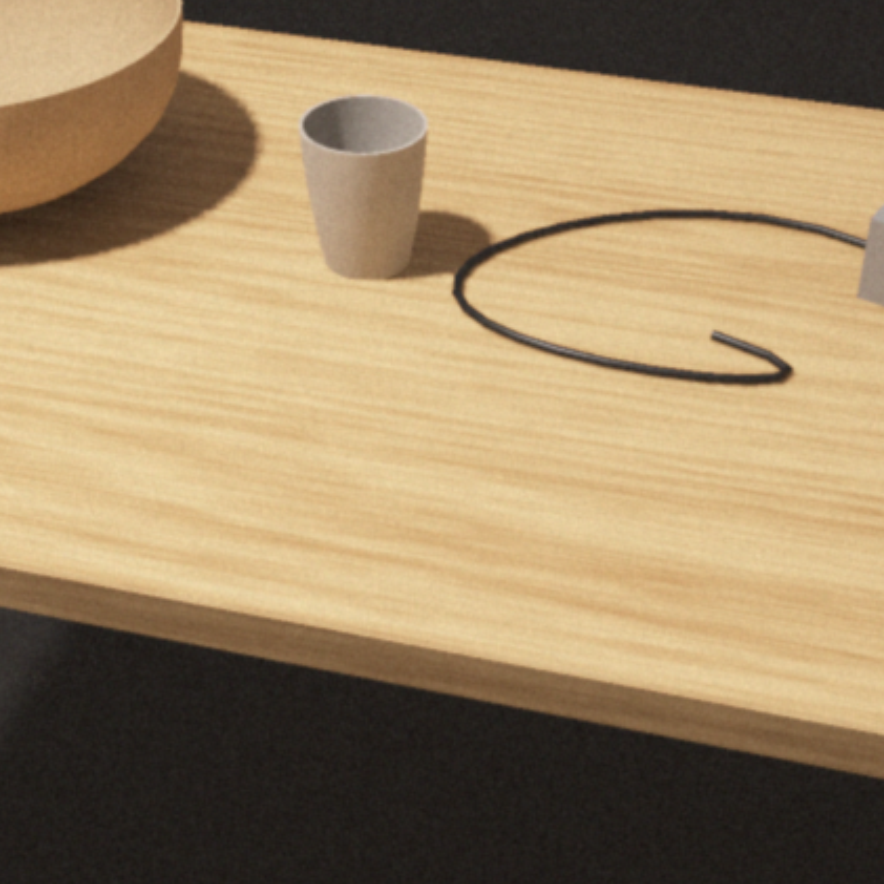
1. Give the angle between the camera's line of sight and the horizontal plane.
38°.
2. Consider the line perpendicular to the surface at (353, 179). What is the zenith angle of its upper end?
86°.
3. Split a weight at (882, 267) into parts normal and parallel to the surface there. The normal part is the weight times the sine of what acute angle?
0°.
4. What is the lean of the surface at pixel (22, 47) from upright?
44°.
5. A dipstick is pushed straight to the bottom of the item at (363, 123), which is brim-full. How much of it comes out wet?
3.3 in.
